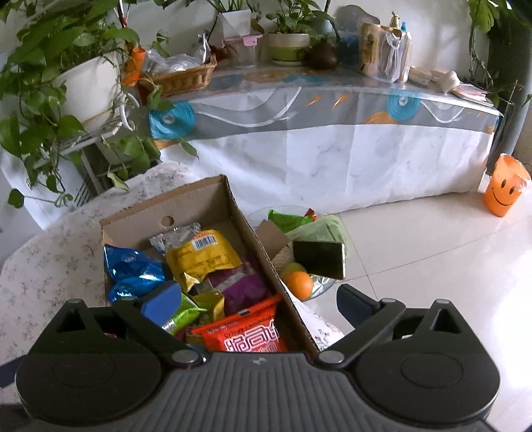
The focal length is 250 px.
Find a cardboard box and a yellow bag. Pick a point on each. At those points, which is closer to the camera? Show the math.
Cardboard box: at (205, 201), depth: about 33.9 cm
Yellow bag: at (209, 252), depth: about 27.9 cm
Compare the depths: 27.9 < 33.9
Closer: yellow bag
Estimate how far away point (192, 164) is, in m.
0.560
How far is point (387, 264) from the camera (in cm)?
62.5
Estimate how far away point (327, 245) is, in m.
0.473
